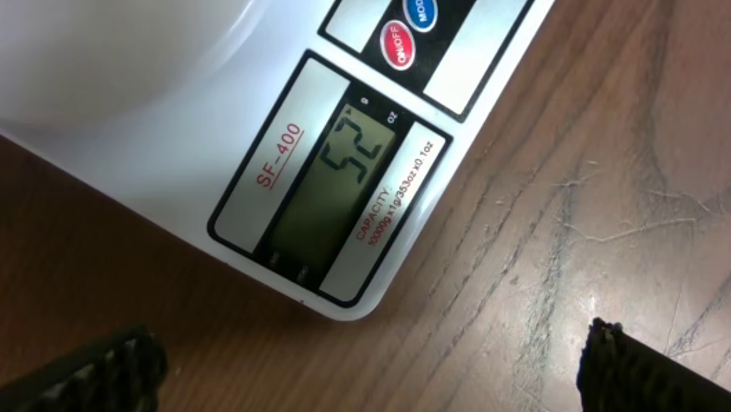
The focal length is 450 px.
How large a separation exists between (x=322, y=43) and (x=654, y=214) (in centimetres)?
13.6

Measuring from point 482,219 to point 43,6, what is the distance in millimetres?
154

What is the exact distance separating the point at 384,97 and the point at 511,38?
0.05 meters

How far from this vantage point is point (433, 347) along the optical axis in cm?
16.9

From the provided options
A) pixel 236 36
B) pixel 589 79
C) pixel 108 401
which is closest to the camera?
pixel 108 401

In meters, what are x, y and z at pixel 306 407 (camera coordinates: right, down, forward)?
(-0.022, 0.076, 0.172)

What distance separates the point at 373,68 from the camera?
0.14 m

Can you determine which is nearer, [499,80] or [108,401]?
[108,401]

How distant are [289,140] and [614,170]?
0.12m

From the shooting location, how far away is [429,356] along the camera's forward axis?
170 millimetres

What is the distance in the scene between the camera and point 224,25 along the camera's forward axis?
12.9cm

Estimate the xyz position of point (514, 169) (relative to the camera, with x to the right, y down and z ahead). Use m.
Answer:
(0.056, -0.014, 0.165)

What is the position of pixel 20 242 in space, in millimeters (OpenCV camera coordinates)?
(-130, 14, 171)

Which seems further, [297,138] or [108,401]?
[297,138]

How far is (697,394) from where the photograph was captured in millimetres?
66

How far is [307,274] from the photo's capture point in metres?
0.15

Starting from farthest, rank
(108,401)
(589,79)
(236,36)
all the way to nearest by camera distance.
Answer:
(589,79)
(236,36)
(108,401)

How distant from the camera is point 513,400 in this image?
17.0 centimetres

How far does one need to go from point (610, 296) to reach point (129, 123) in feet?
0.59

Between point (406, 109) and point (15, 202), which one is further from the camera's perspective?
point (15, 202)

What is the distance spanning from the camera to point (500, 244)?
0.547 ft

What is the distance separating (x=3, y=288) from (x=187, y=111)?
0.345ft

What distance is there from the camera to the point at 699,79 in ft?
0.53
